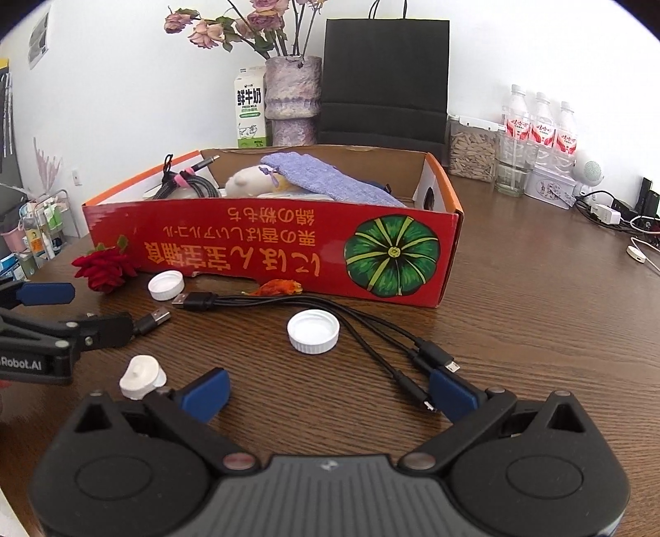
Which direction of camera yaw, right or left, would bring the white round lid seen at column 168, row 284 closer to the middle of the image? Answer: Left
To shrink the gap between the small white cap seen at column 312, row 331 and the white round lid, which way in the picture should the small white cap seen at column 312, row 331 be slid, right or left? Answer: Left
Suppose someone mistakenly exchanged the positions of the red artificial flower seen at column 104, row 267 and the small white cap seen at column 312, row 331. Would the small white cap seen at column 312, row 331 end up on the left or right of the red artificial flower seen at column 104, row 267 from this camera's view? Answer: Left
